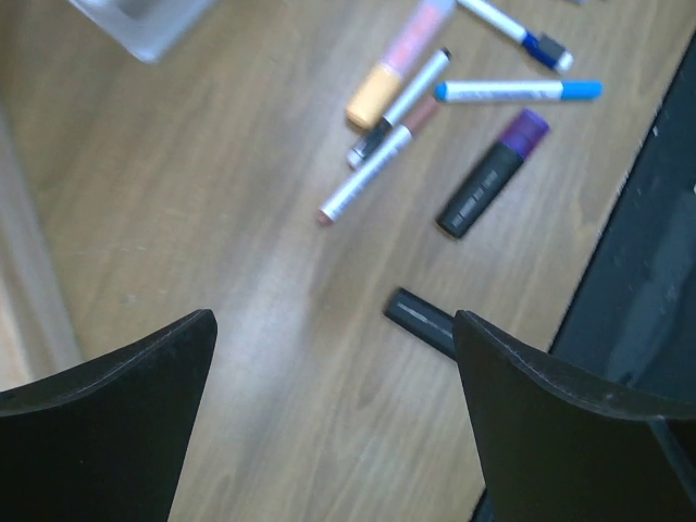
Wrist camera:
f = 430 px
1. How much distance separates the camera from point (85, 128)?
About 12.5 in
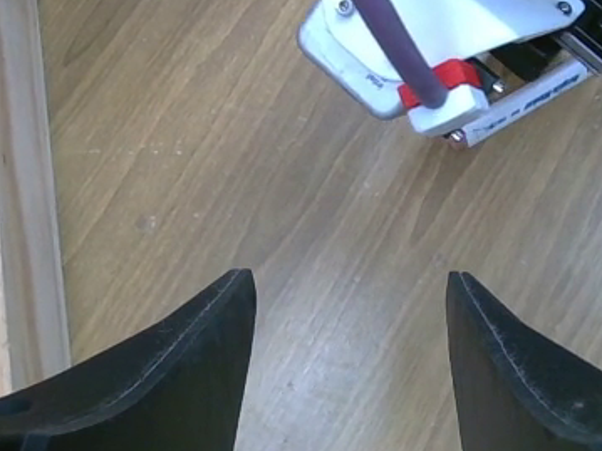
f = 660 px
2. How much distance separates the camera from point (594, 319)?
About 11.7 in
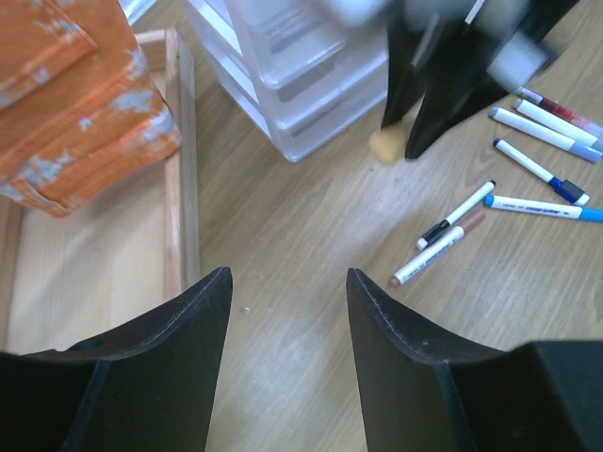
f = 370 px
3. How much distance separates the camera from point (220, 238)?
About 16.4 in
